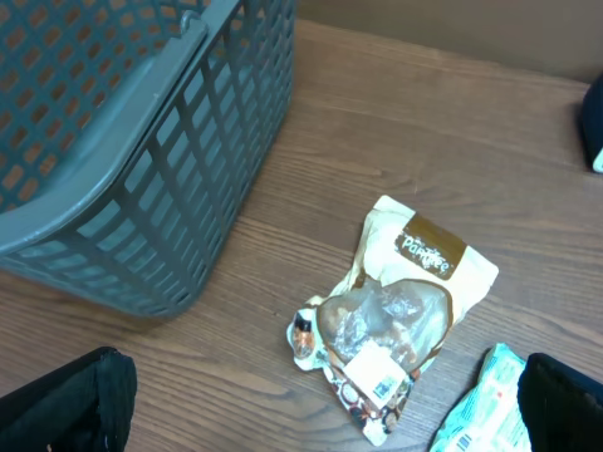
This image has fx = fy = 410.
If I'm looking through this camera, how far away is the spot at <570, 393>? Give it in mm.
74 mm.
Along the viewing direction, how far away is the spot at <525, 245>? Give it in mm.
457 mm.
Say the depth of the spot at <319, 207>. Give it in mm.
497 mm.
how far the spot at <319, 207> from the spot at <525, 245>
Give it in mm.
244 mm.
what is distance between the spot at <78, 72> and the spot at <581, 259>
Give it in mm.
637 mm.
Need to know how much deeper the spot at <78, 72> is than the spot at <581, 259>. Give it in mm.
69 mm.
